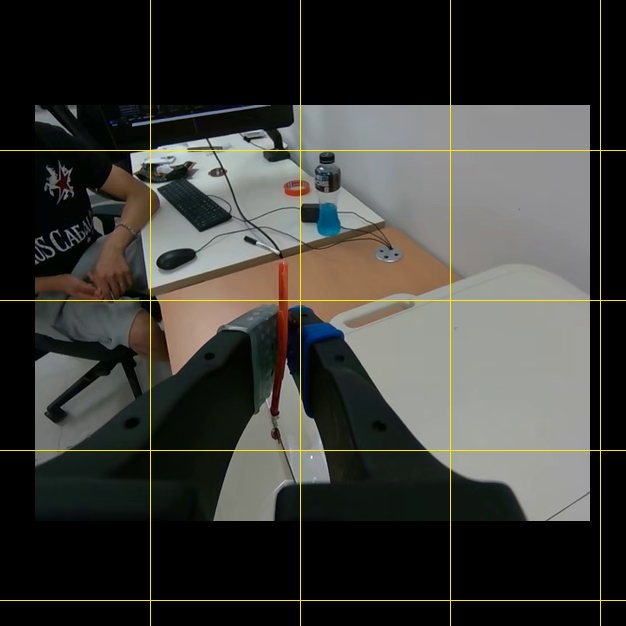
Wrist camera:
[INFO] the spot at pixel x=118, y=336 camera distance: 40.6 in
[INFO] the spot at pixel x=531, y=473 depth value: 11.9 in
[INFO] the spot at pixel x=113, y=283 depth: 38.2 in
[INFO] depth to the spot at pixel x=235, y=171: 52.7 in
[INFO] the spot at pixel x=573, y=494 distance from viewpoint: 11.4 in
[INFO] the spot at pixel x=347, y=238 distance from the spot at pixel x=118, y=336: 29.7 in
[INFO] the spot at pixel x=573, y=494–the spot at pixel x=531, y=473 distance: 1.3 in
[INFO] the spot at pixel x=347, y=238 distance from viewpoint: 38.4 in
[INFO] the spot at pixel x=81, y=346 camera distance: 41.3 in
